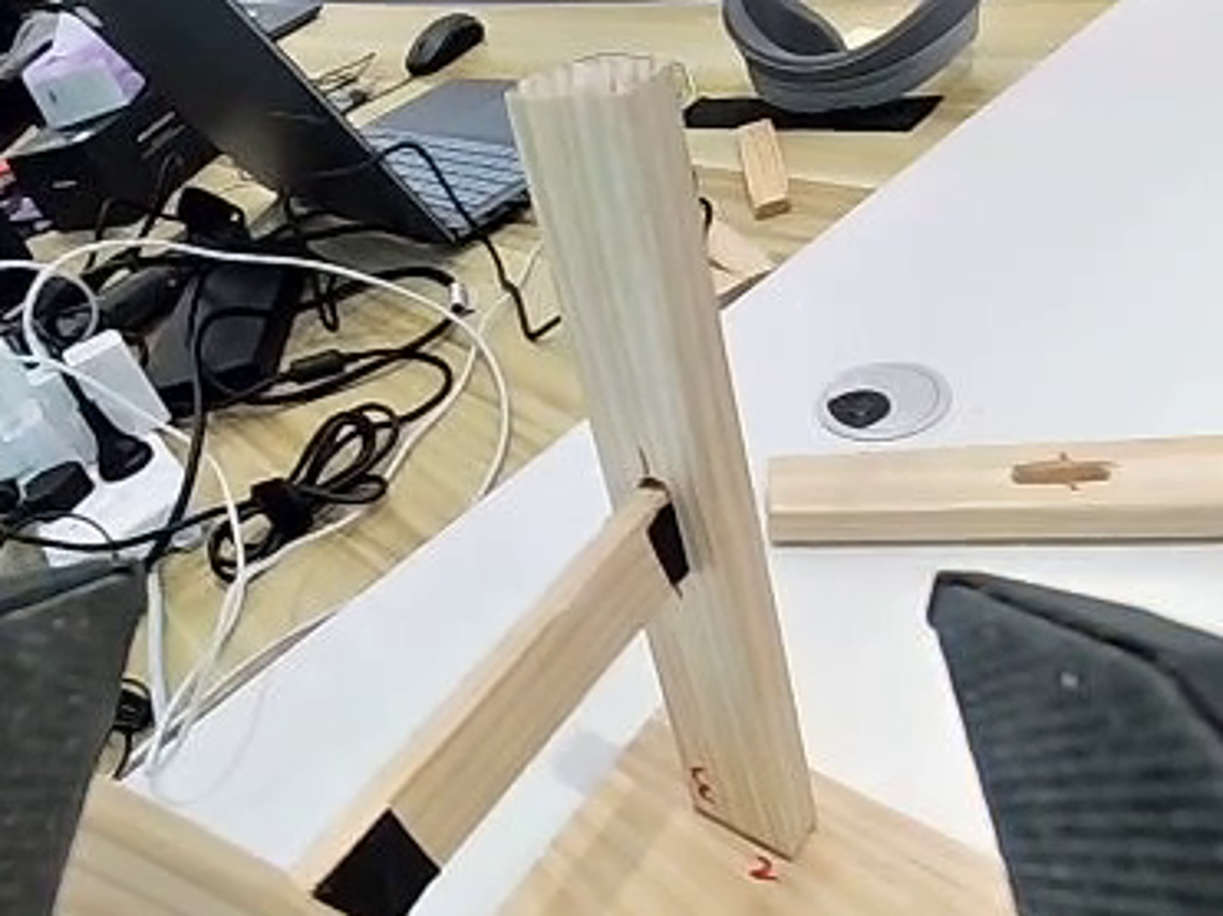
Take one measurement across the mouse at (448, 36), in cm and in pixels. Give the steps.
True size ≈ 9.8 cm
Edge pixels: (405, 65), (477, 18)
Size in the image = √((477 - 405)² + (65 - 18)²) = 86 px
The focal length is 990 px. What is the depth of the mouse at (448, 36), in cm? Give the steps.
Distance = focal length · true size / size in the image = 990 · 9.8 / 86 = 112.8 cm
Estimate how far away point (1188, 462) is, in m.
0.361
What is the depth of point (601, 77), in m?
0.185
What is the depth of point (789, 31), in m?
0.717
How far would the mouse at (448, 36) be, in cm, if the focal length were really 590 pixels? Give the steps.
Distance = focal length · true size / size in the image = 590 · 9.8 / 86 = 67.2 cm
